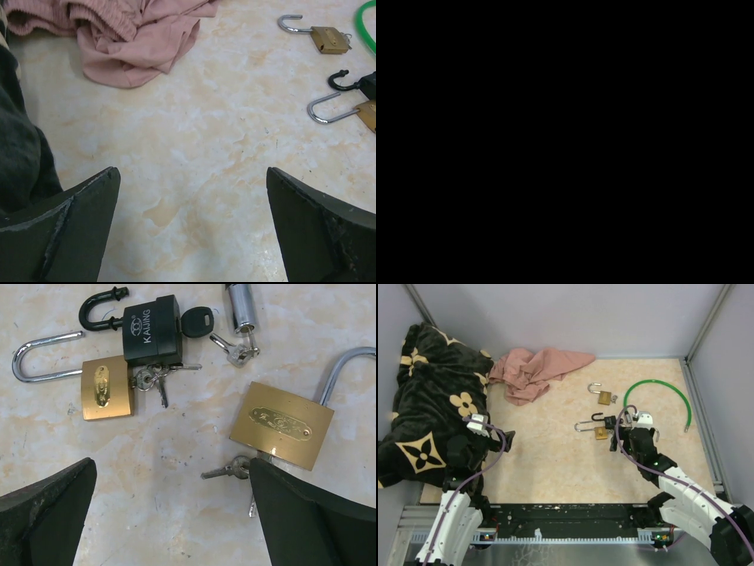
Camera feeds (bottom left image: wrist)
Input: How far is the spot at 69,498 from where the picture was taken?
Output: Roughly 11.1 centimeters from the viewpoint.
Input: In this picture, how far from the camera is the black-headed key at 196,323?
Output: That's 21.8 centimeters.
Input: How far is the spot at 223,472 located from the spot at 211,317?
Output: I'd say 13.0 centimeters.
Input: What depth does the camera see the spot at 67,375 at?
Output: 25.1 centimeters from the camera.
